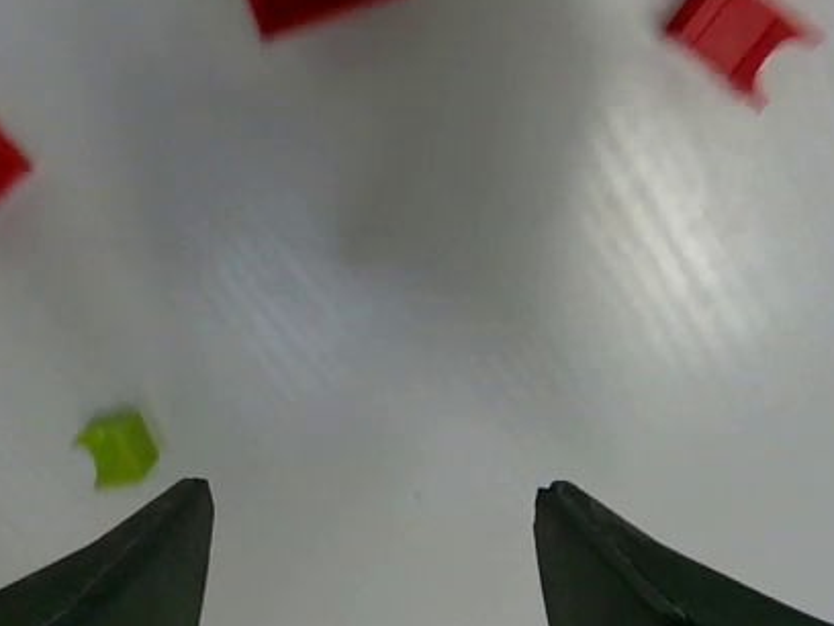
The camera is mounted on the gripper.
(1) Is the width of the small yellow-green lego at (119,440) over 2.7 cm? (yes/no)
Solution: No.
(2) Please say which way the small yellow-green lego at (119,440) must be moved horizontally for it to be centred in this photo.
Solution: Right.
